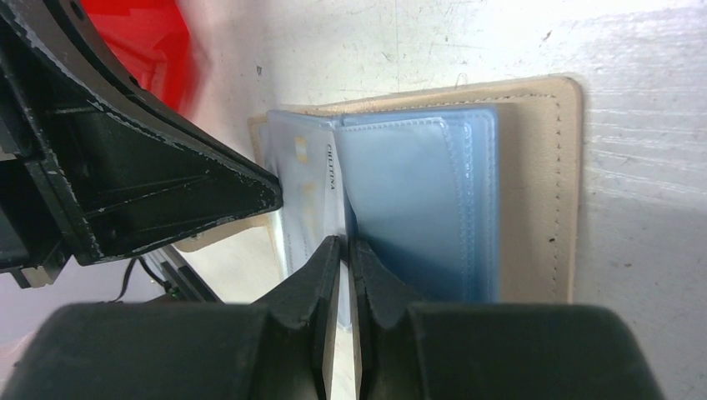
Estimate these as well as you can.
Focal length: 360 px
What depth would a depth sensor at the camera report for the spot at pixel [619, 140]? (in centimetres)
7.5 centimeters.
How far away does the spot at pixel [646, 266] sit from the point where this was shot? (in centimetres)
7.8 centimeters.
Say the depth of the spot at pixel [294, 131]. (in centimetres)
15.8 centimeters.
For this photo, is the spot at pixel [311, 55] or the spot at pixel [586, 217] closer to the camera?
The spot at pixel [586, 217].
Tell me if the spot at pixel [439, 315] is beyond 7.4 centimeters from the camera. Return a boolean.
False
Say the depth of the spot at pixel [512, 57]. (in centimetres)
8.7 centimeters.
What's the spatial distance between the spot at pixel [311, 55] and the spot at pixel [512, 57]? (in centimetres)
8.3 centimeters.
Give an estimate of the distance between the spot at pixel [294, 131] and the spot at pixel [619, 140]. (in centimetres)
11.7 centimeters.
